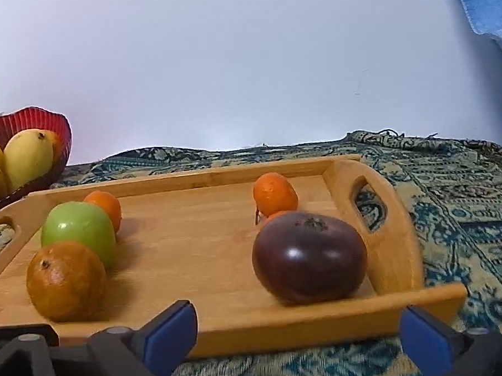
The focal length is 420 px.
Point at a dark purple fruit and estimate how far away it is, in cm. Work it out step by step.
Pixel: (309, 258)
Edges: (252, 258), (367, 258)
Apparent size = 367 - 252 = 115 px
Actual size ≈ 6.5 cm
Depth = focal length * actual size / apparent size = 420 * 6.5 / 115 = 23.7 cm
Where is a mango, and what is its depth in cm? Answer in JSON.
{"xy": [27, 156], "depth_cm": 46.8}
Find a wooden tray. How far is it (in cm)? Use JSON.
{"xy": [205, 243], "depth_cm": 32.3}
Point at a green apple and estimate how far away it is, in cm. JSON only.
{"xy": [79, 229], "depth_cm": 26.0}
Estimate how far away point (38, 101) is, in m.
0.69
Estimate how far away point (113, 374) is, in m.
0.07
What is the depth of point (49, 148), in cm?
49.4
